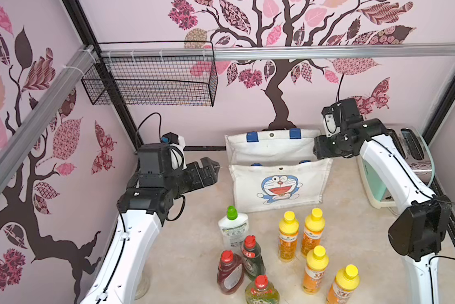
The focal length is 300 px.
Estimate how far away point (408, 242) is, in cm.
57.5
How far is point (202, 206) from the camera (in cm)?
106.0
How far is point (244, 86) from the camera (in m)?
1.07
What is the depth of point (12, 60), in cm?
64.6
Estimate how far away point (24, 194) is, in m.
0.68
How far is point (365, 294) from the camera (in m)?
0.86
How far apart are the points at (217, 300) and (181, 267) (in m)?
0.15
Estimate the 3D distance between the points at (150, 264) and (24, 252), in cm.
32.2
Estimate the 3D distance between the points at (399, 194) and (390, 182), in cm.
3.3
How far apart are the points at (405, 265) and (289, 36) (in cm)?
73.9
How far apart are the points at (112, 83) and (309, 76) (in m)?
0.68
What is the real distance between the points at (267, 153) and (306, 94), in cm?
28.8
